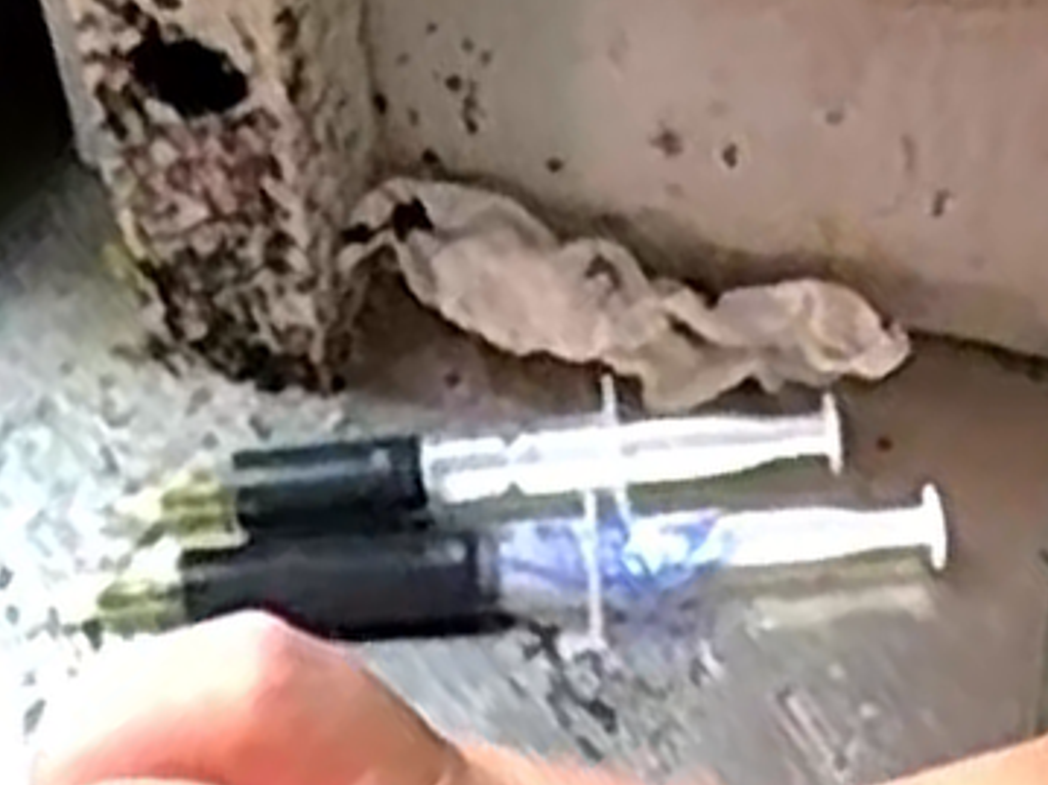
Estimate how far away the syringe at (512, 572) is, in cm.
44.2
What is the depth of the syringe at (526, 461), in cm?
45.5
